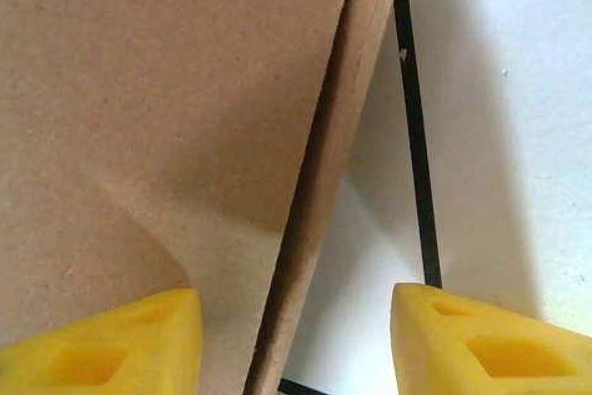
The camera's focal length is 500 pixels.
**Question:** Per the end effector's camera, does it need to go up or down to point at the box itself seen at (128,6)?
A) up
B) down
**Answer:** A)

**Question:** State whether the box itself seen at (128,6) appears left or right of the gripper.
A) left
B) right
**Answer:** A)

